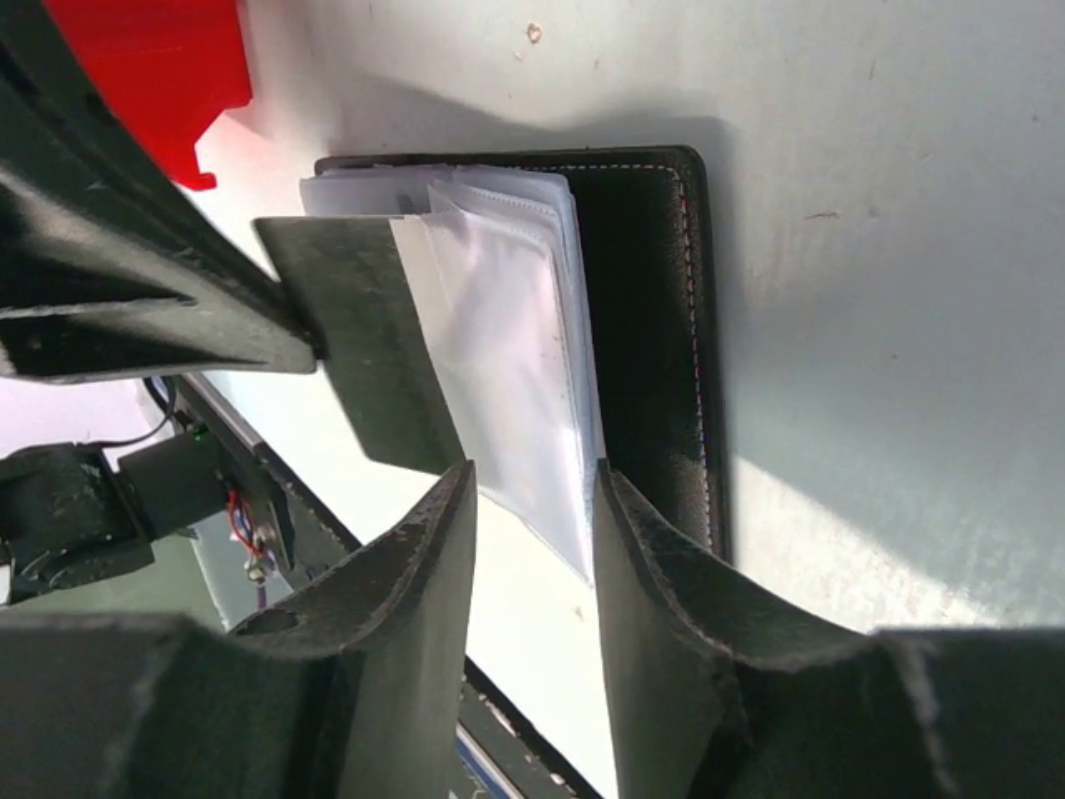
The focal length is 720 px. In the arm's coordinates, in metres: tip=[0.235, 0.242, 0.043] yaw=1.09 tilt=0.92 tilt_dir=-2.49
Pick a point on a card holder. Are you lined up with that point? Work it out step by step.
Card holder: pixel (639, 183)
Spot straight below the gripper: (604, 444)
Gap right in the image ≈ 0.001 m
Gap up in the image ≈ 0.058 m
Image right, in the arm's axes = (cos(yaw), sin(yaw)) = (cos(1.09), sin(1.09)) = (0.462, 0.887)
Image up, in the arm's axes = (-sin(yaw), cos(yaw)) = (-0.887, 0.462)
Move = gap right * image right + gap up * image up = 0.001 * (0.462, 0.887) + 0.058 * (-0.887, 0.462) = (-0.051, 0.028) m
New position = tip + move = (0.235, 0.242) + (-0.051, 0.028) = (0.184, 0.270) m
Distance to move = sqrt((-0.051)^2 + 0.028^2) = 0.058 m
Lined up (within 0.02 m)? 0.058 >= 0.02, so no
